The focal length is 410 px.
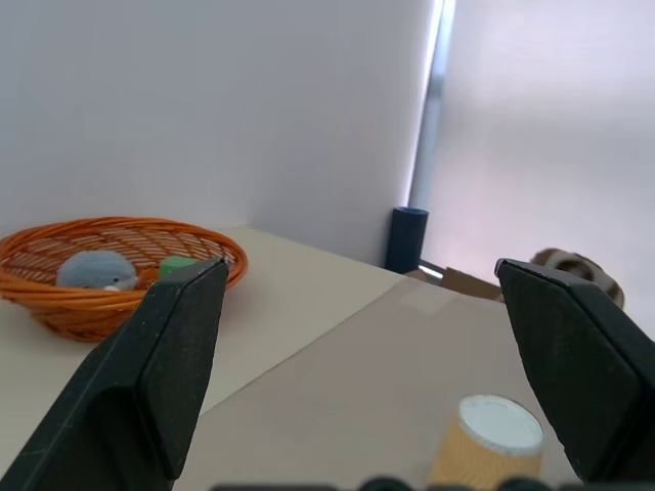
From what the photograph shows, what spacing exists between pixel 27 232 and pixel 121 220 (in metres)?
0.115

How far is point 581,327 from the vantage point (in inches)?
2.80

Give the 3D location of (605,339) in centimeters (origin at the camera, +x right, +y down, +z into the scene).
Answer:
(4.6, 1.6, 6.6)

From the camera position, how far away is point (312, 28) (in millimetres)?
865

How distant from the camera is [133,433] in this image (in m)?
0.062

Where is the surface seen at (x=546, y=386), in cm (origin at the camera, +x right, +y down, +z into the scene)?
(4.5, 2.9, 8.1)

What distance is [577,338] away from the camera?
72 millimetres

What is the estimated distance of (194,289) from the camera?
8.0 cm

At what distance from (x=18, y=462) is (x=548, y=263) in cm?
117.8

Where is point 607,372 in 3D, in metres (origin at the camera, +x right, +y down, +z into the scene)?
(0.046, 0.021, 0.065)

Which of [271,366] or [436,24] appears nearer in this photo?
[271,366]

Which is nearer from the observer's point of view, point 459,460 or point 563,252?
point 459,460

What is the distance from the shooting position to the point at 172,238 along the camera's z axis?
0.580 metres

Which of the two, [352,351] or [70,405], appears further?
[352,351]

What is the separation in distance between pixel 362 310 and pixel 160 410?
496 millimetres

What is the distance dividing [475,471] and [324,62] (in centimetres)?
88.9

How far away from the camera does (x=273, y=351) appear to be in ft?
1.405

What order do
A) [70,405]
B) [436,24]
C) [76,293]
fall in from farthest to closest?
[436,24]
[76,293]
[70,405]

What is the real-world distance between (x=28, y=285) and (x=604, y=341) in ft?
1.361

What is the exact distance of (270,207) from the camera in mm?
893

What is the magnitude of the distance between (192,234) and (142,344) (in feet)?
1.777

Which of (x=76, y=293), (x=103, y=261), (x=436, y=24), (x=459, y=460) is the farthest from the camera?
(x=436, y=24)

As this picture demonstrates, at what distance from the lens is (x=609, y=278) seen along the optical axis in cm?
97.8
